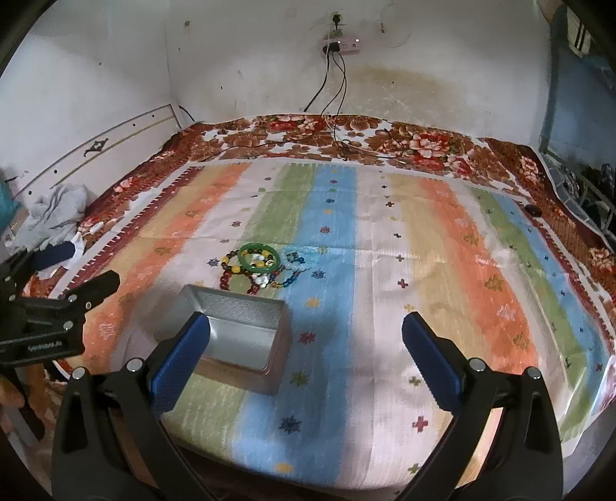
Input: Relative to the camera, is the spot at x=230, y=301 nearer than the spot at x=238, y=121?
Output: Yes.
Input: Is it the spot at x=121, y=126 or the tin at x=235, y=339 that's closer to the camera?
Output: The tin at x=235, y=339.
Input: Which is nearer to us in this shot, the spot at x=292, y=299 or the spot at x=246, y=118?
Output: The spot at x=292, y=299.
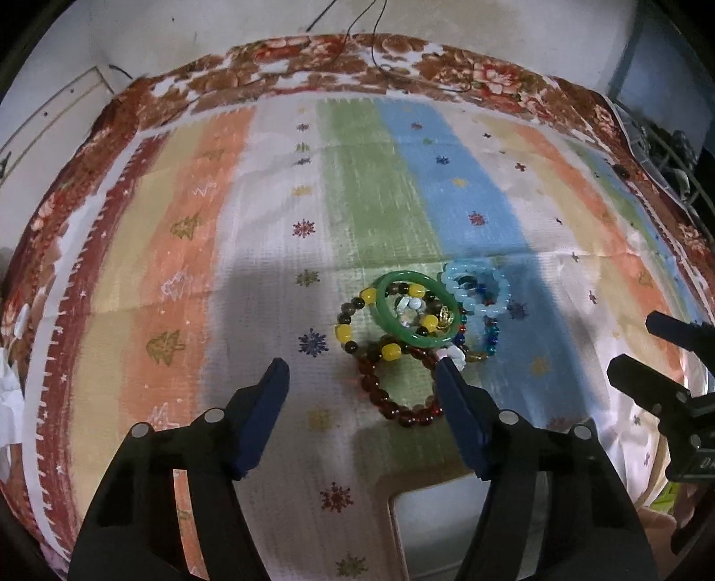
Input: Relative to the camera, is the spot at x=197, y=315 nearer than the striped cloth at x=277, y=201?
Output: Yes.
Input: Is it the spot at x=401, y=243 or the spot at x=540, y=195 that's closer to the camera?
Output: The spot at x=401, y=243.
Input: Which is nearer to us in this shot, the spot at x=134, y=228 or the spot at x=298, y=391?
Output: The spot at x=298, y=391.
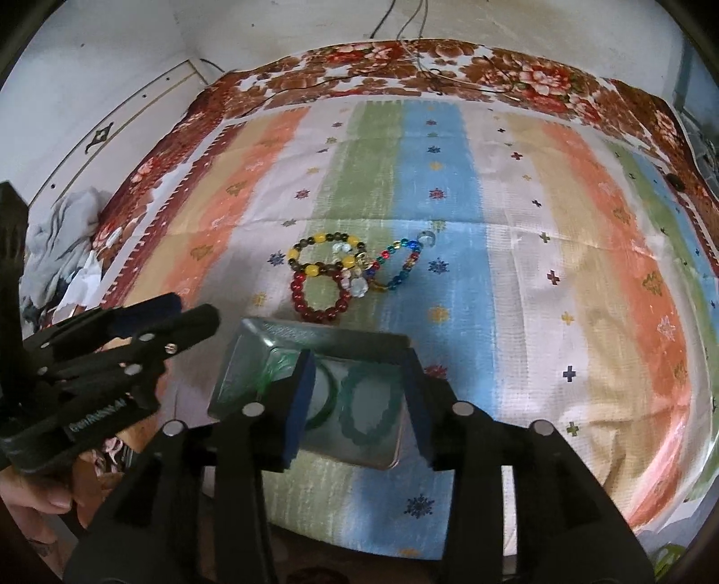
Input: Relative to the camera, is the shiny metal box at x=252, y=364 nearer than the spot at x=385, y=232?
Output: Yes.
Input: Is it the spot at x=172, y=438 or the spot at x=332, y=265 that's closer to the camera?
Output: The spot at x=172, y=438.
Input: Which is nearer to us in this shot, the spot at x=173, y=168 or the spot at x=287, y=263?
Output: The spot at x=287, y=263.
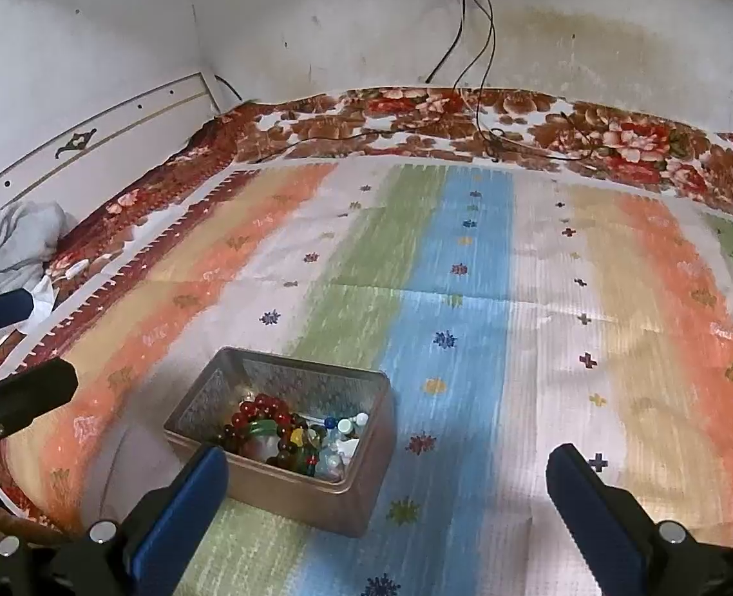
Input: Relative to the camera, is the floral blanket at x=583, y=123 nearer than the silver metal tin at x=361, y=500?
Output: No.
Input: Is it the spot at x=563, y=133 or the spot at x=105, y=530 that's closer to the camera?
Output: The spot at x=105, y=530.
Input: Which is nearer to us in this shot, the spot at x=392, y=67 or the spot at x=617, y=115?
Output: The spot at x=617, y=115.
